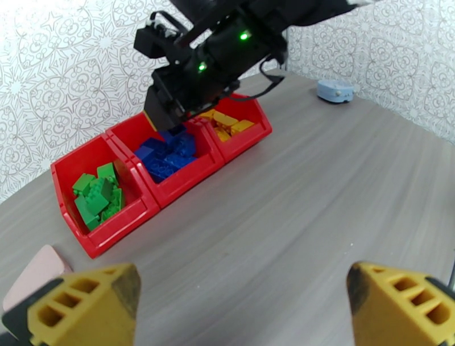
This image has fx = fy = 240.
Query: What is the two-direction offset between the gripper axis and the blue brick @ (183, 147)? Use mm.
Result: 87 mm left, then 60 mm down
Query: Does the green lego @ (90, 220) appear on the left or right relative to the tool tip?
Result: Left
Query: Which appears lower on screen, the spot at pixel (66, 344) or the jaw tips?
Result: The spot at pixel (66, 344)
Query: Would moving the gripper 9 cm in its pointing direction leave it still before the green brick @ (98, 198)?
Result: Yes
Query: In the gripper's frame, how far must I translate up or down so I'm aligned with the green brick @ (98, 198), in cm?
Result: 8.1 cm down
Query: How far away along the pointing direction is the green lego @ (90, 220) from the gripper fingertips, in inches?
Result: 5.9 in
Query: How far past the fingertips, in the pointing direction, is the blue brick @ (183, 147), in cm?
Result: 28.5 cm
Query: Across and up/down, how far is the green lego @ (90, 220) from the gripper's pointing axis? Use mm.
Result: 205 mm left, then 107 mm down
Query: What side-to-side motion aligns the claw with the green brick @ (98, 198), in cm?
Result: 19.0 cm left
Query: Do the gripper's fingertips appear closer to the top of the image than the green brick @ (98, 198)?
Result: No
